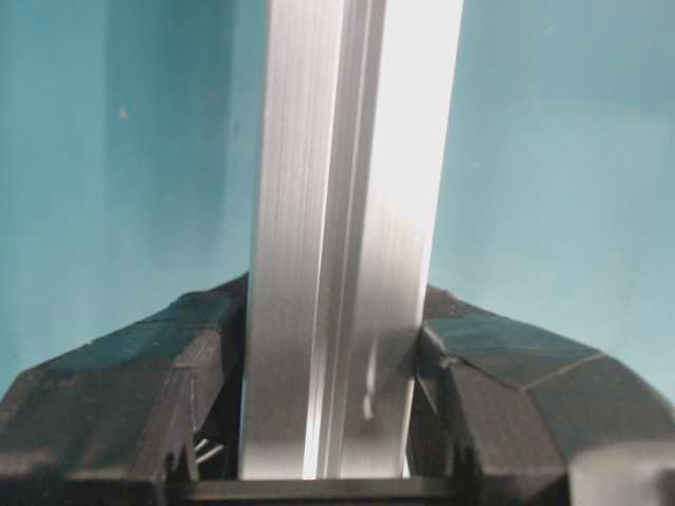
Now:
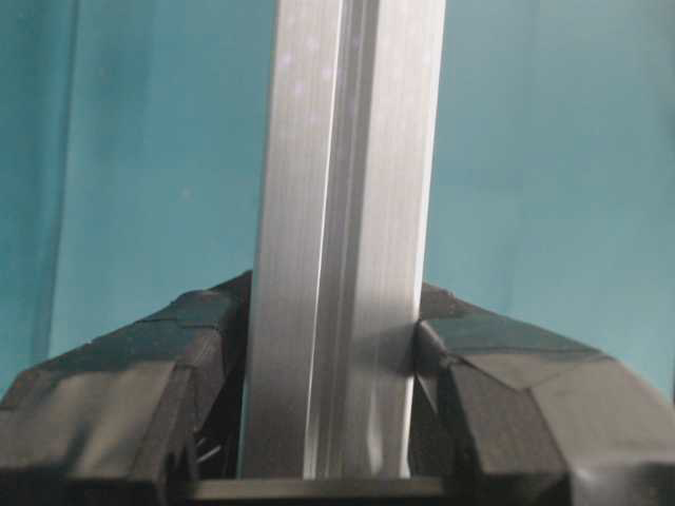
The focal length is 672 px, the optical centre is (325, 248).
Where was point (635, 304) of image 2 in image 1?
out of view
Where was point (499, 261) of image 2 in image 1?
[614, 226]
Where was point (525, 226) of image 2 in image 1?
[660, 170]
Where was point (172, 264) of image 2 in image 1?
[111, 231]
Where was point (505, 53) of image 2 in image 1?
out of view
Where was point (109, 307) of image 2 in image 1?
[19, 297]
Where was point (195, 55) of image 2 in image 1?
out of view
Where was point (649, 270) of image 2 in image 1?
out of view
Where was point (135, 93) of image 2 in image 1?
out of view
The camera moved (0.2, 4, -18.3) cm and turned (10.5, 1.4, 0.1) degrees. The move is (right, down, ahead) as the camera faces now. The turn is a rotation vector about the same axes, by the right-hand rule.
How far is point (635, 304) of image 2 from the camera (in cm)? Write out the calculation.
Same point in image 1: out of view, so can't triangulate
Depth ~ 52.4 cm
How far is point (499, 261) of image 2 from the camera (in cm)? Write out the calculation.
Same point in image 1: (614, 226)
Lens distortion: small
Without the rotation = (614, 226) rotated by (-10.5, -1.4, -0.1) degrees = (598, 349)
Disparity in x = 598 - 499 = 99 px
Pixels from centre = 598 - 325 = 273 px
Depth = (focal length * move right - pixels from centre * move ahead) / disparity = (672 * 0.2 - 273 * (-18.3)) / 99 = (134.4 - (-4995.9)) / 99 = 5130.3 / 99 = 51.8 cm
